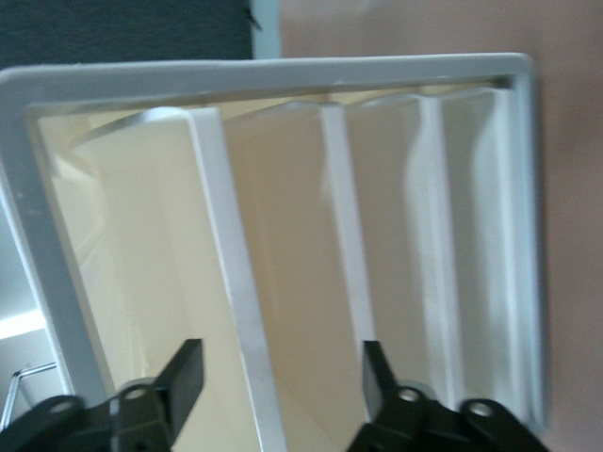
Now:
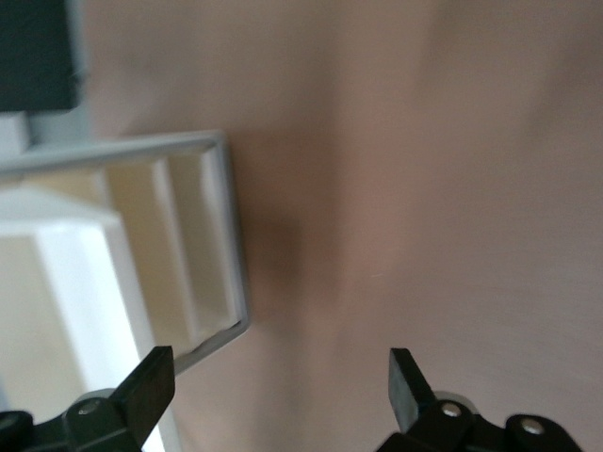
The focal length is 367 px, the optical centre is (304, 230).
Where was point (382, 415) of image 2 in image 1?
out of view
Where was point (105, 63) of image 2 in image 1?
[301, 41]
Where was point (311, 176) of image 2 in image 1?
out of view
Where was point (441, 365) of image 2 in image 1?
out of view
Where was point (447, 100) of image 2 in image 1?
out of view
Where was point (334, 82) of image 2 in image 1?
out of view
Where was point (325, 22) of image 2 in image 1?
out of view
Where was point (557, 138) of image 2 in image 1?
out of view
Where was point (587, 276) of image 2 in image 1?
out of view
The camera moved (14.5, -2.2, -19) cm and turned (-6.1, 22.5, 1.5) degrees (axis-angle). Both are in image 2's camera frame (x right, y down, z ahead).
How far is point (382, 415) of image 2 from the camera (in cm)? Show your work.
Same point in image 1: out of view, so can't triangulate
Depth ≈ 40.6 cm
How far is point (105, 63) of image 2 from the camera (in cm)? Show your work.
Same point in image 1: (301, 41)
Lens distortion: small
Corrected for the turn = (301, 41) rotated by (6.1, -22.5, -1.5) degrees = (136, -31)
Shift in y = -31 − 63 = -94 px
Pixels from centre = -31 − 230 = -261 px
Depth = (focal length × move down − pixels from centre × move ahead) ÷ shift = (367 × (-2.2) − (-261) × (-19)) ÷ (-94) = (-807.4 − 4959) ÷ (-94) = -5766.4 ÷ (-94) = 61.3 cm
